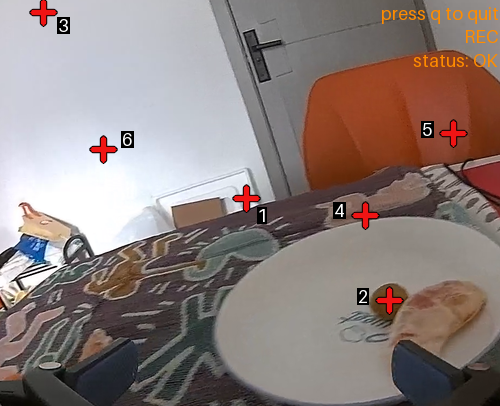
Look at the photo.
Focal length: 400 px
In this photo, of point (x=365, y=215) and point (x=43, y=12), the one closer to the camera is point (x=365, y=215).
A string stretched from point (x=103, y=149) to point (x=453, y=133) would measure 5.2 feet.
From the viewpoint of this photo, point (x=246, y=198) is 6.0 feet away.
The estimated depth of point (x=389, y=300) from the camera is 0.8 feet.
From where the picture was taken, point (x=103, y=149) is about 6.0 feet away.
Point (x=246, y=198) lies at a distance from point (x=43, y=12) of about 4.6 feet.
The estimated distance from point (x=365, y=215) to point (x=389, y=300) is 0.6 feet.
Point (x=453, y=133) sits 2.4 feet from the camera.
